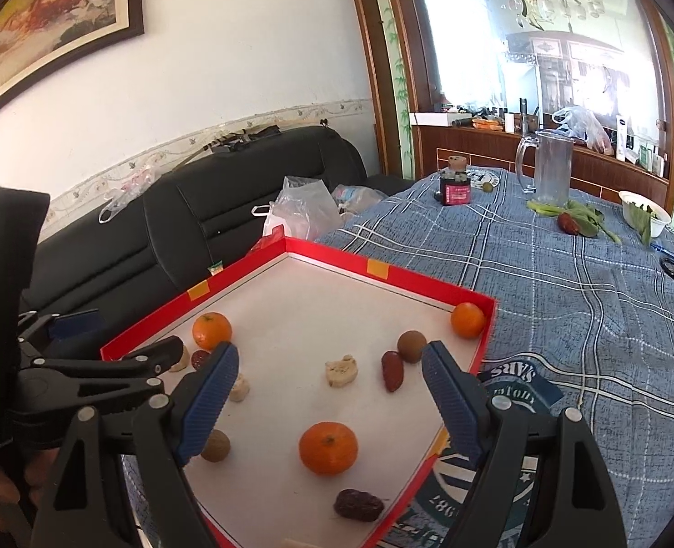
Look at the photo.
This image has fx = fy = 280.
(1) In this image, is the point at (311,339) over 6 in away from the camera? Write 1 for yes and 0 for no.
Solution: 1
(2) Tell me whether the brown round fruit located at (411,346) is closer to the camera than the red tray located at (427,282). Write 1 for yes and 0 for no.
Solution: 1
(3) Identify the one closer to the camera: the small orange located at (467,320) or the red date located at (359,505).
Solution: red date
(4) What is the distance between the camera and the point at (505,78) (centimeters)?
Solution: 242.0
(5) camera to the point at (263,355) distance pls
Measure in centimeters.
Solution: 21.6
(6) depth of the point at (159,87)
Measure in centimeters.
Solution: 81.8
